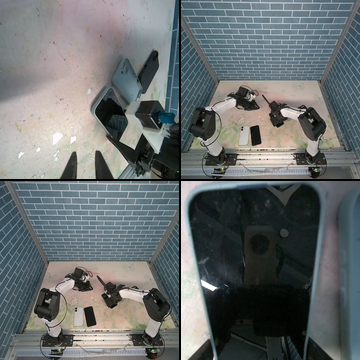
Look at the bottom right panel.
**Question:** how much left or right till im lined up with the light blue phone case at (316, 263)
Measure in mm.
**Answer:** 43 mm to the right

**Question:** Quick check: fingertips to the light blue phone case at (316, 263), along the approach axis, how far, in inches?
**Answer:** 0.4 in

